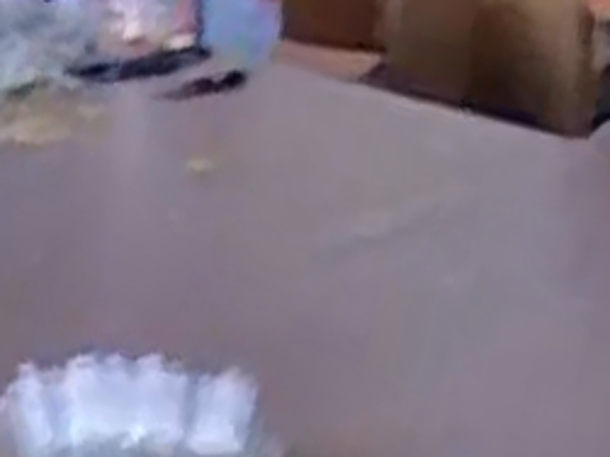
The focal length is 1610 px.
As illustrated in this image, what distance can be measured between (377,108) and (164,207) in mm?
237

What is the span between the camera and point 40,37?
1412mm

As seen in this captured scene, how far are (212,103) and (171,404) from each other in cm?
71.0

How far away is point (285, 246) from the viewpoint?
1112 mm

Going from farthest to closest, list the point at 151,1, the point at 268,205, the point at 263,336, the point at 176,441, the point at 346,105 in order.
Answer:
the point at 151,1
the point at 346,105
the point at 268,205
the point at 263,336
the point at 176,441

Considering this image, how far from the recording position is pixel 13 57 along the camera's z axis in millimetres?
1402

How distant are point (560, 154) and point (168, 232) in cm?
32.5

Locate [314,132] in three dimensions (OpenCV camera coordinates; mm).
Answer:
(8, -76, 1280)

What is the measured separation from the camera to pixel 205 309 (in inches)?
43.58

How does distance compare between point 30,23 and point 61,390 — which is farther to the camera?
point 30,23

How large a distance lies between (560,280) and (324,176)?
0.20 m

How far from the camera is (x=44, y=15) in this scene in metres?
1.42

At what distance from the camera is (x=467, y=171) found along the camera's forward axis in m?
1.21

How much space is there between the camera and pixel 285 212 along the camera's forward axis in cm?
115.9

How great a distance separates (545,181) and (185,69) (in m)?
0.40

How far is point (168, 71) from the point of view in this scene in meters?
1.48

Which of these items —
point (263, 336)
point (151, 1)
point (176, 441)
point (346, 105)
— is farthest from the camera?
point (151, 1)

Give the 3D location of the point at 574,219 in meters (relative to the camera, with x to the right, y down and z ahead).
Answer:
(0.186, -0.007, 1.157)

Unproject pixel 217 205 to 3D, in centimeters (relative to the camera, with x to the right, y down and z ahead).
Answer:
(-6.5, -1.7, 120.8)

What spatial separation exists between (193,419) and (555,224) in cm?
48.2

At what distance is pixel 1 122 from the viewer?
53.23 inches

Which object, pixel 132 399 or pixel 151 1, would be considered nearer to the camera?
pixel 132 399
